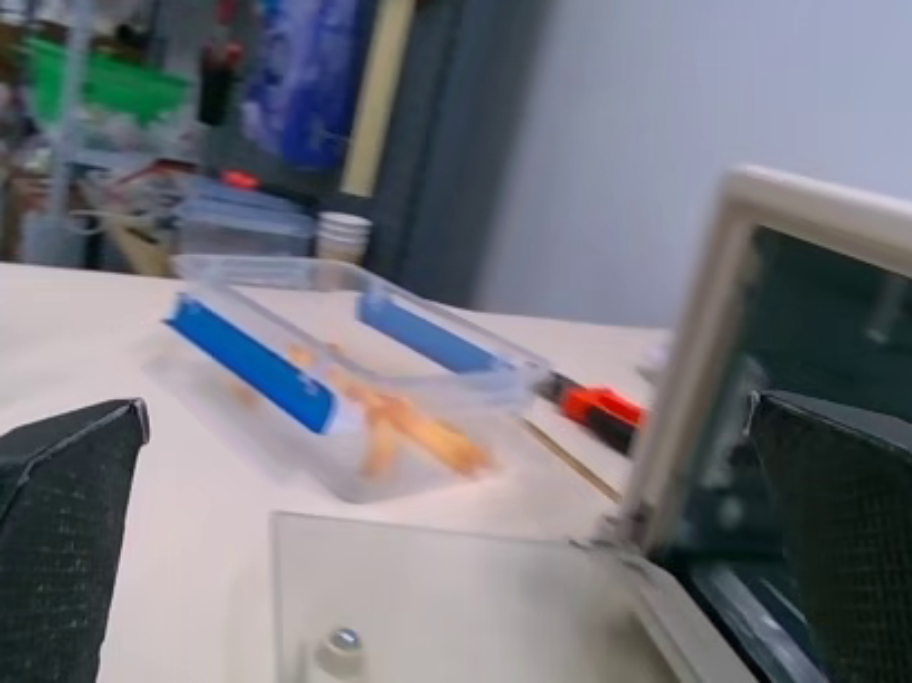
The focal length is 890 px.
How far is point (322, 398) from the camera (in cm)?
41.0
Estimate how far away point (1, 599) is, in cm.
6.6
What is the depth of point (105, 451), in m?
0.09
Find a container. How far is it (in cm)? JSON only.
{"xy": [353, 378], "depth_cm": 40.9}
